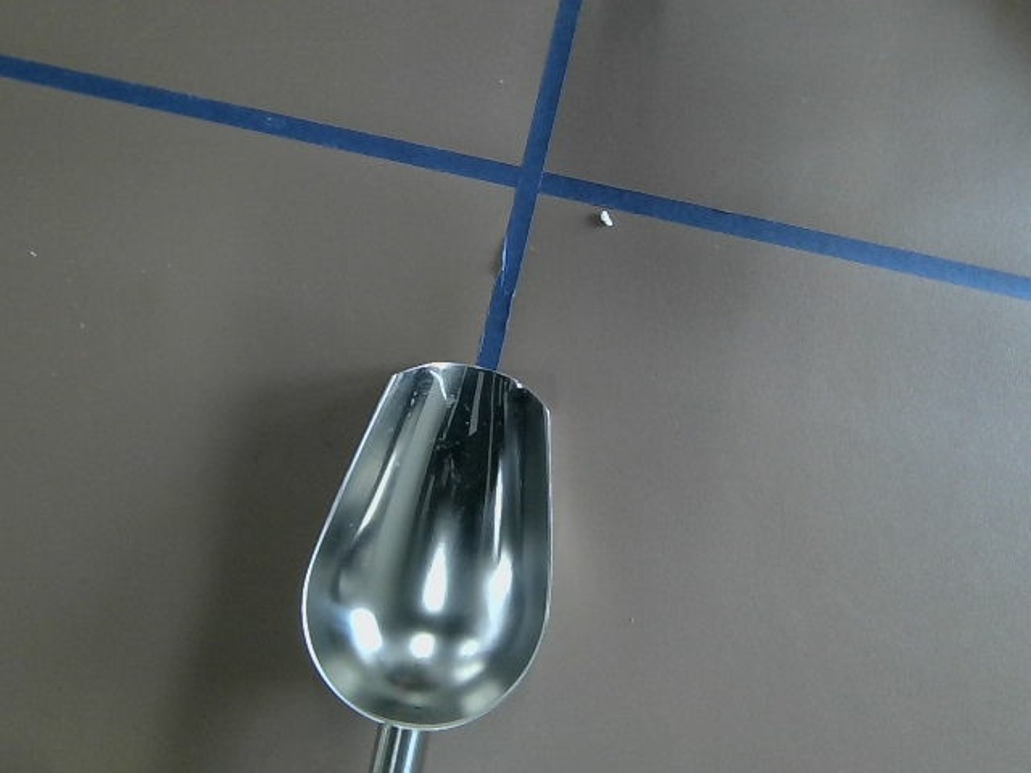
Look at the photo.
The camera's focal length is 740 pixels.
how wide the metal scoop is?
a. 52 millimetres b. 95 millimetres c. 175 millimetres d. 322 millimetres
b
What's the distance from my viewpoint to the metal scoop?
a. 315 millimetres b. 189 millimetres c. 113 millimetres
a
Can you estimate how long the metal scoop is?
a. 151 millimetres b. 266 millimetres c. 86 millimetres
a
